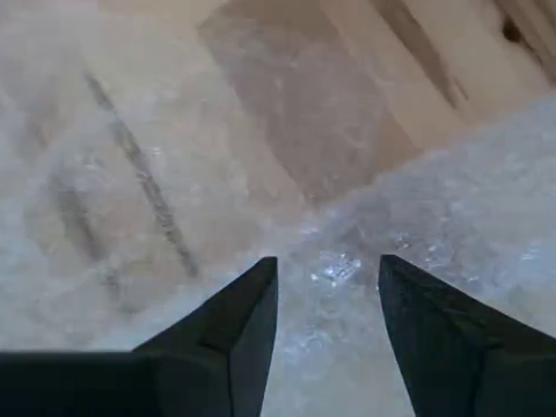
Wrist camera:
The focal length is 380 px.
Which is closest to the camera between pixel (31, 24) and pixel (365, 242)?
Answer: Pixel (365, 242).
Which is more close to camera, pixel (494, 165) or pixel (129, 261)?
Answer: Pixel (494, 165).
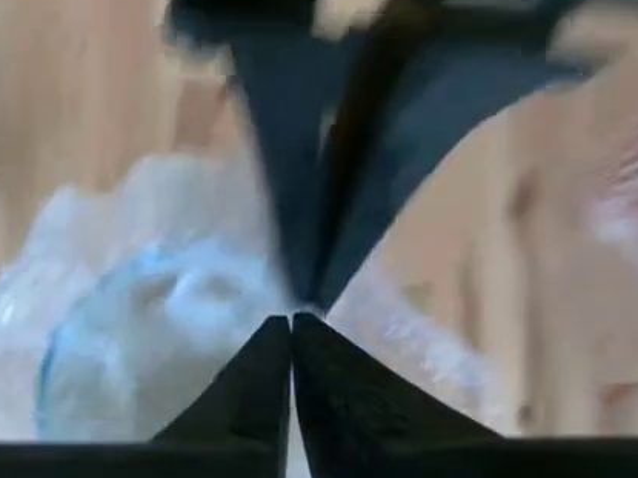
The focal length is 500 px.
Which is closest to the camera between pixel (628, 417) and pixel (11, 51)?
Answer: Pixel (11, 51).
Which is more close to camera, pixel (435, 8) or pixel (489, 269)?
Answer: Pixel (435, 8).
